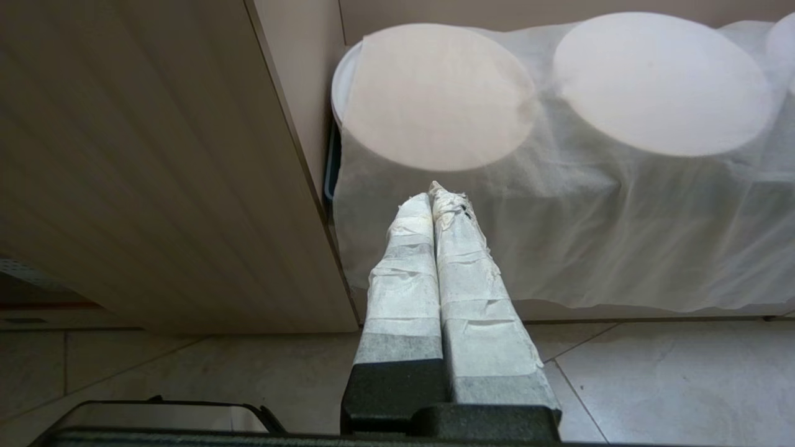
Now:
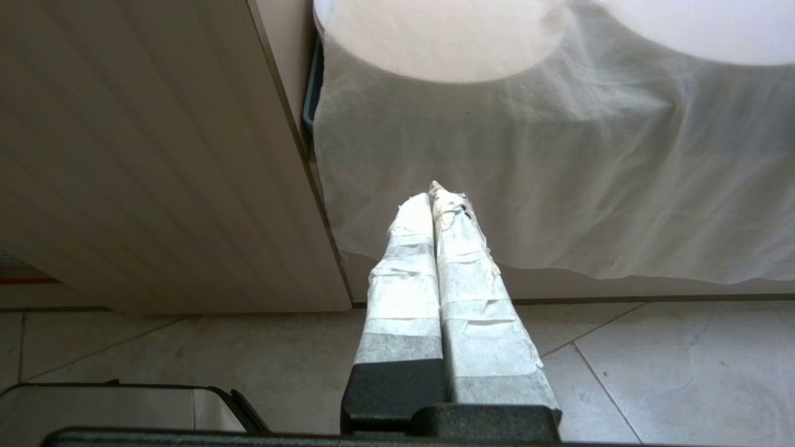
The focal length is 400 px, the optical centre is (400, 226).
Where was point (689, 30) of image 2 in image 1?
[633, 122]
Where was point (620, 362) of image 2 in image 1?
[595, 377]
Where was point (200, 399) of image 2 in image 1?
[237, 415]
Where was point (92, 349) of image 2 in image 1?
[127, 365]
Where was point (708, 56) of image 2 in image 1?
[646, 147]
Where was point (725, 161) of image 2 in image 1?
[665, 223]
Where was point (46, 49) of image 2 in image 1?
[140, 162]
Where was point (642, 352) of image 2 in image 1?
[615, 368]
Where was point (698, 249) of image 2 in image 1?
[654, 285]
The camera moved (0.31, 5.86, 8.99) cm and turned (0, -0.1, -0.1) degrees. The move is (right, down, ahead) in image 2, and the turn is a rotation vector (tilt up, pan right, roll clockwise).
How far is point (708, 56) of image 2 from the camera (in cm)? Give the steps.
In image 1: (646, 147)
Lens distortion: small
Corrected for the turn = (646, 147) rotated by (0, 0.1, 0.1) degrees = (647, 147)
Parallax in y = 147 − 56 = 91 px
Pixels from centre = 147 − 226 = -79 px
Depth = (focal length × move down − pixels from centre × move ahead) / parallax = (400 × 5.86 − (-79) × 8.99) / 91 = (2344 − (-710.21)) / 91 = 3054.21 / 91 = 33.6 cm
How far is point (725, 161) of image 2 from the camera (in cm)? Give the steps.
In image 1: (665, 223)
Lens distortion: small
Corrected for the turn = (665, 223) rotated by (0, 0.1, 0.1) degrees = (666, 223)
Parallax in y = 223 − 161 = 62 px
Pixels from centre = 223 − 226 = -3 px
Depth = (focal length × move down − pixels from centre × move ahead) / parallax = (400 × 5.86 − (-3) × 8.99) / 62 = (2344 − (-26.97)) / 62 = 2370.97 / 62 = 38.2 cm
